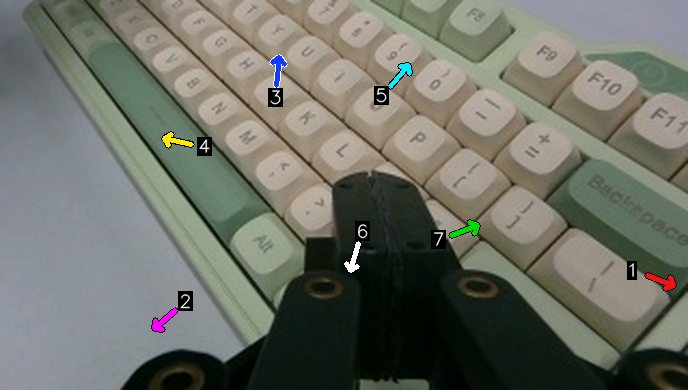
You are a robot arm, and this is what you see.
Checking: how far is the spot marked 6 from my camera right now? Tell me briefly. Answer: I'd estimate 7.1 centimetres.
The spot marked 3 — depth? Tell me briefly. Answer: It's 17.7 centimetres away.
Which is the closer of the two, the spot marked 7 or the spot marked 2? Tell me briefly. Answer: The spot marked 7, I think.
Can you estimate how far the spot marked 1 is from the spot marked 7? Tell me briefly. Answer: Roughly 4.7 centimetres in a straight line.
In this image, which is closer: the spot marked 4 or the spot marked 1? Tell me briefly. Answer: The spot marked 1, by the look of it.
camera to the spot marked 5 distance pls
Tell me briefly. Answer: About 15.5 centimetres from the camera.
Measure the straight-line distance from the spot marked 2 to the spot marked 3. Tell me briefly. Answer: My estimate is 10.8 centimetres.
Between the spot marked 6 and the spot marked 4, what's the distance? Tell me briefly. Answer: Roughly 11.9 centimetres.
